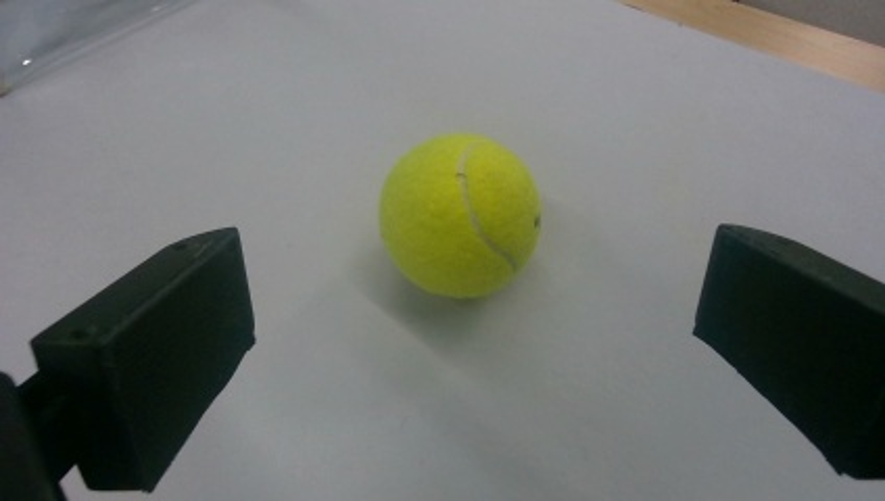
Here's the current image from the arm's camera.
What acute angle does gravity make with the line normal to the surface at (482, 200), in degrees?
roughly 29 deg
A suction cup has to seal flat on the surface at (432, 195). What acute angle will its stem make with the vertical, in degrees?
roughly 27 deg
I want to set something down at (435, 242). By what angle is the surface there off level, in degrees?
roughly 56 deg
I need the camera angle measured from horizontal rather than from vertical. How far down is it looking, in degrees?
roughly 56 deg
